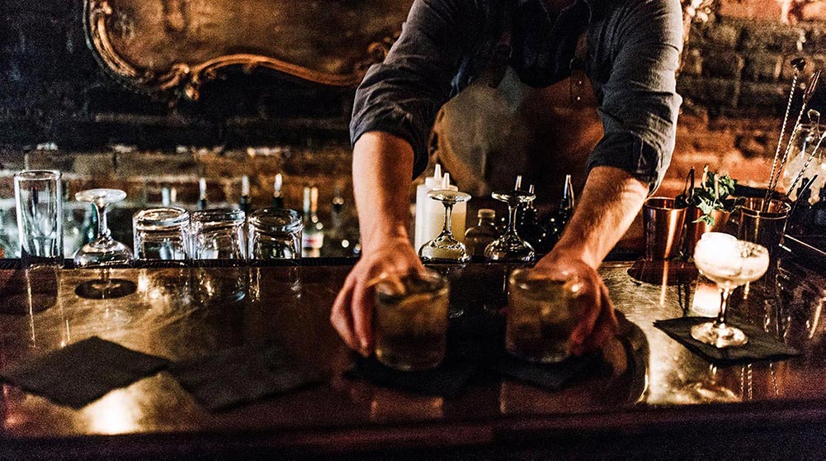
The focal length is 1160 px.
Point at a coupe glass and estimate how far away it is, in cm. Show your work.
Pixel: (727, 278)
Opposite edges: (718, 347), (733, 236)
Size in the image = sqrt((733 - 718)^2 + (347 - 236)^2) = 112 px
Real size ≈ 13.1 cm
Distance from the camera = focal length * real size / size in the image = 1160 * 13.1 / 112 = 135.7 cm
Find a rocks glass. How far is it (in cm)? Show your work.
Pixel: (411, 320)
Opposite edges: (408, 370), (414, 273)
Size in the image = sqrt((414 - 408)^2 + (370 - 273)^2) = 97 px
Real size ≈ 10.3 cm
Distance from the camera = focal length * real size / size in the image = 1160 * 10.3 / 97 = 123.2 cm
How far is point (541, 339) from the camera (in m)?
1.267
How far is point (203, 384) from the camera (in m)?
1.198
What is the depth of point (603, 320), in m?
1.290
